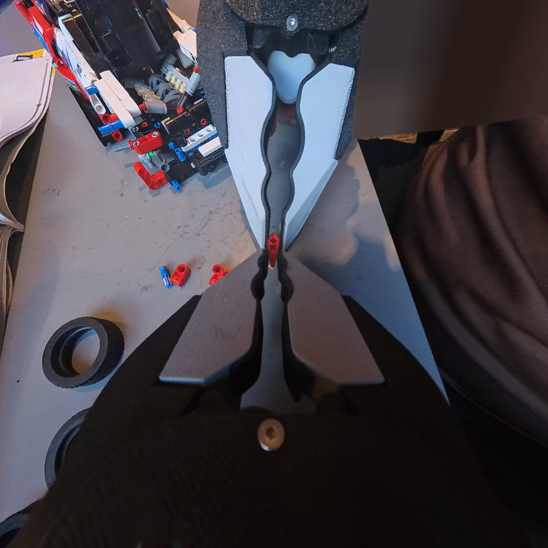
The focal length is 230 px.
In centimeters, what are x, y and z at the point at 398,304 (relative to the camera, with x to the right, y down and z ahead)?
(8.4, 2.1, 15.4)

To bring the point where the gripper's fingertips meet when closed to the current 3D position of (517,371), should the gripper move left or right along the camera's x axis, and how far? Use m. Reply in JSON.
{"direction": "right", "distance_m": 0.165}

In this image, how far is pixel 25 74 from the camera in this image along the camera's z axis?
266 millimetres

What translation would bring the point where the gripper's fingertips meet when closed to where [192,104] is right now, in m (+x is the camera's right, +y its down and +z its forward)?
(-0.068, -0.129, 0.042)

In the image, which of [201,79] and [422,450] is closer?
[422,450]

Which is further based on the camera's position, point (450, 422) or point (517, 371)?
point (517, 371)

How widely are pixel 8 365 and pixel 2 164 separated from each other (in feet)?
0.553

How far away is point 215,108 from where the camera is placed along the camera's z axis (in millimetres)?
123

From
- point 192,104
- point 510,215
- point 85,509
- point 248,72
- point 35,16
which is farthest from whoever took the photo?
point 35,16

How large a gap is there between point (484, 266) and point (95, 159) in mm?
337

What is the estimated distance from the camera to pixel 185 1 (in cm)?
29.6

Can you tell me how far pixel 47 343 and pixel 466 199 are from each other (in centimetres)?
31.6

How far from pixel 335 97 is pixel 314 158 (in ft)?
0.096

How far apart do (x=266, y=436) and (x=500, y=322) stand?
7.26 inches

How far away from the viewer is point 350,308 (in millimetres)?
90

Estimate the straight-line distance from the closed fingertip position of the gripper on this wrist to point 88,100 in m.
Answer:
0.254

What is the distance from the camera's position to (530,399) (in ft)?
0.515

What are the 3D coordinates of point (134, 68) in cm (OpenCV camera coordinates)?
(-10.9, -16.1, 18.1)

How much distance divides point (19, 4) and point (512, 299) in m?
0.499

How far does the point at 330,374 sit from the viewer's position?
66 millimetres

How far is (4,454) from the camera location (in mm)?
139

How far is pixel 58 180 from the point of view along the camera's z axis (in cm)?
21.0

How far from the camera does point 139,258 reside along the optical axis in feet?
0.585

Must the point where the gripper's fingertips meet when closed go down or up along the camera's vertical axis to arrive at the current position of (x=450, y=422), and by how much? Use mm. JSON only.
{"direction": "down", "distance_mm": 51}

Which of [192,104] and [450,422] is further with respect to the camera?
[192,104]

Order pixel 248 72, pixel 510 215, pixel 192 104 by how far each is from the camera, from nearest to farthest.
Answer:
pixel 248 72 < pixel 510 215 < pixel 192 104

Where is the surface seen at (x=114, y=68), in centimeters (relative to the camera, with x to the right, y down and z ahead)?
(-12.0, -15.6, 17.4)
